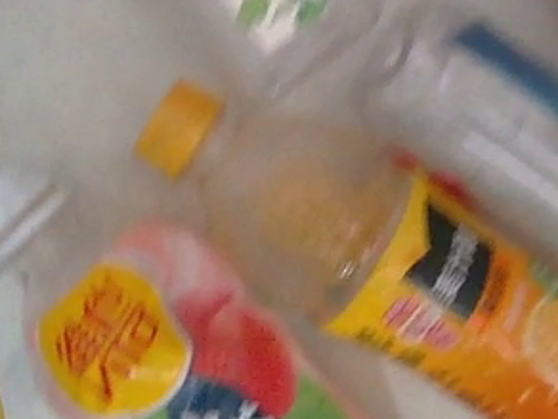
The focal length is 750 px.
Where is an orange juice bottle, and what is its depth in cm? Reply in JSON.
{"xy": [354, 243], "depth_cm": 23.0}
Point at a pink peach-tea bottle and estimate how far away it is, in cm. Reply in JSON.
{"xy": [155, 354], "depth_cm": 20.5}
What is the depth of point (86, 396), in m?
0.20
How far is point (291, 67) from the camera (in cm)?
23.3
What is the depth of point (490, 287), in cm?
23.9
